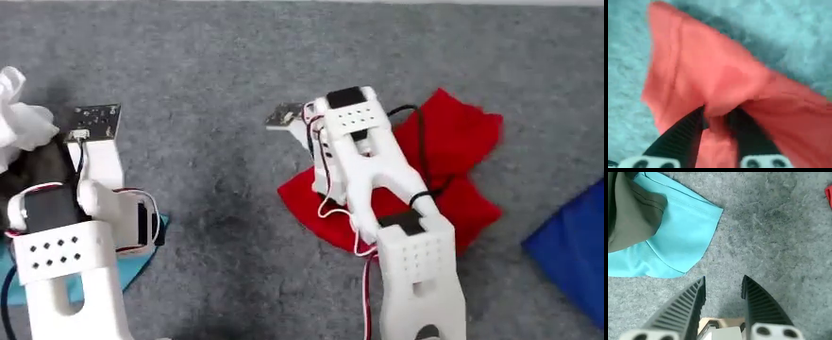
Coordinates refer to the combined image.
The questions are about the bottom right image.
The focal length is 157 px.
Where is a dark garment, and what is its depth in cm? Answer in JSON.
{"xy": [629, 211], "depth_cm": 16.5}
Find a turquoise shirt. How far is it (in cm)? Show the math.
Location: (681, 231)
Endpoints: (650, 276), (681, 184)
Span in pixels = sqrt((681 - 650)^2 + (276 - 184)^2) = 97 px
Physical span: about 12.4 cm
Depth = focal length * physical span / span in pixels = 157 * 12.4 / 97 = 20.1 cm
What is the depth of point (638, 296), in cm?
23.4
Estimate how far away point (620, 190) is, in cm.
16.3
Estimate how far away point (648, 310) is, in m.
0.241
